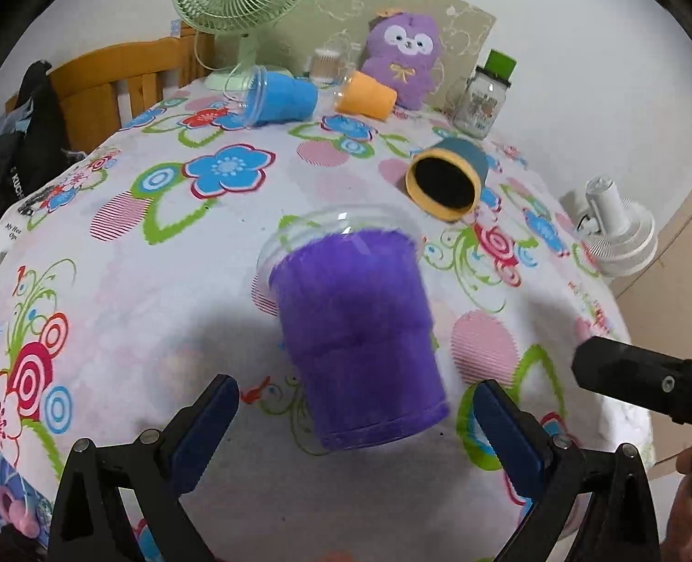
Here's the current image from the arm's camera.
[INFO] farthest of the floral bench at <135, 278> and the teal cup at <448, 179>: teal cup
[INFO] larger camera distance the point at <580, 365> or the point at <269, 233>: point at <269, 233>
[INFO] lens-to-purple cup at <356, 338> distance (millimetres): 90
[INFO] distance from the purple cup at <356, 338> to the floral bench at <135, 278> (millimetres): 148
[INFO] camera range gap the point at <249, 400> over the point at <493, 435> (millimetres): 35
